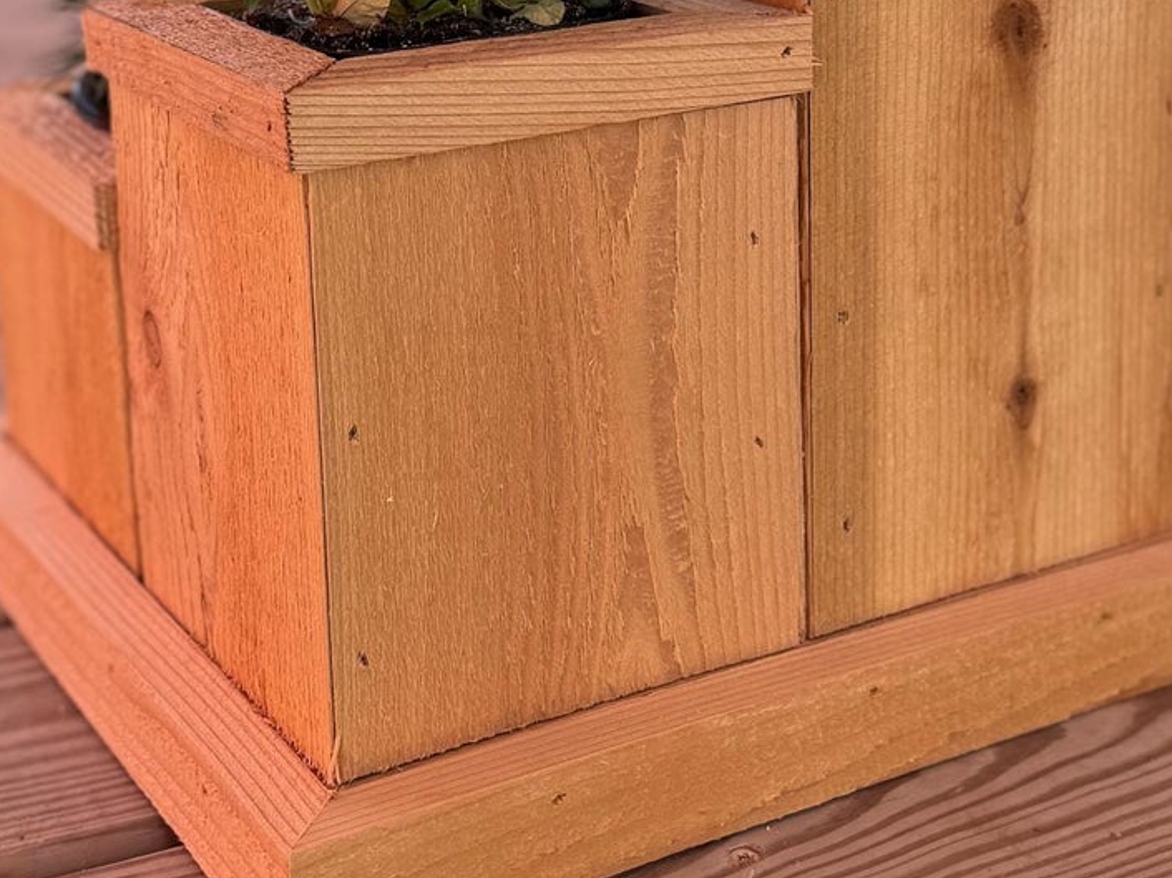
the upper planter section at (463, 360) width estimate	18 centimeters
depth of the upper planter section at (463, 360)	74 centimeters
